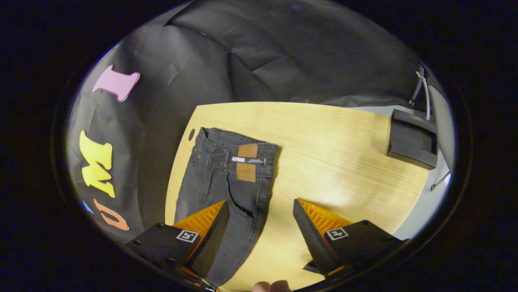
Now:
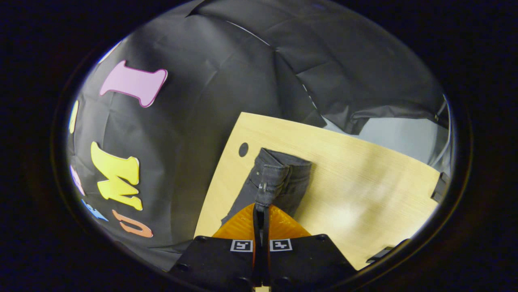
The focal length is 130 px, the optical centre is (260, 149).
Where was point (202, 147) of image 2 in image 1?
[162, 136]
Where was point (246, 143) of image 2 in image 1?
[194, 128]
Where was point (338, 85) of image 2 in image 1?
[293, 79]
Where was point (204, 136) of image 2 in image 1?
[163, 127]
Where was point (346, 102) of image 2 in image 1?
[305, 96]
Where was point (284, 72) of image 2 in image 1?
[239, 70]
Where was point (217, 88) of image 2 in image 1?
[177, 86]
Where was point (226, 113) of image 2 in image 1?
[184, 107]
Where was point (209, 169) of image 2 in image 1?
[168, 157]
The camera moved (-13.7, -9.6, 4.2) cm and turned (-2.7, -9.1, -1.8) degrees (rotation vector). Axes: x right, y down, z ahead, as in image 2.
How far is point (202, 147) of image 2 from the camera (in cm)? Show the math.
In image 1: (162, 136)
Lens distortion: too large to triangulate
Depth: about 49.6 cm
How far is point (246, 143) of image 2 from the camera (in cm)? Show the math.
In image 1: (194, 128)
Lens distortion: too large to triangulate
Depth: about 45.5 cm
